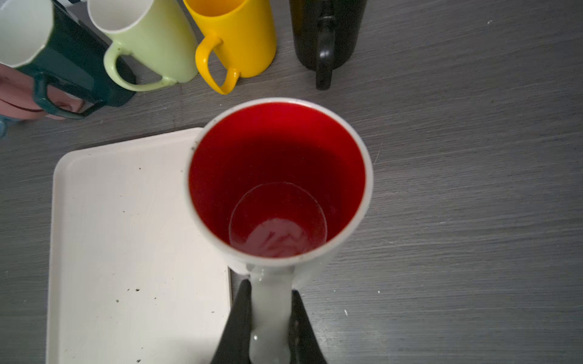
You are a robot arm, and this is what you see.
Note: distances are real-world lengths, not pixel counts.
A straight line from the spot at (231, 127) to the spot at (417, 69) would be 25.8 centimeters long.
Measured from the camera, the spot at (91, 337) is 28.1 centimeters away.
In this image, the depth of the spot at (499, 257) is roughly 21.2 centimeters.
